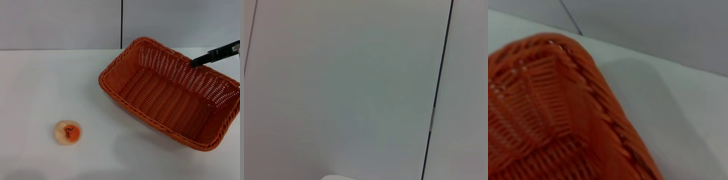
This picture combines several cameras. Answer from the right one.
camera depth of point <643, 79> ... 16 inches
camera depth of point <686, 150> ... 14 inches
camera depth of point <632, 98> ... 16 inches
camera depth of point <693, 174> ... 14 inches
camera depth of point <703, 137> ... 14 inches
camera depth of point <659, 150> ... 14 inches
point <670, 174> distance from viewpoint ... 14 inches
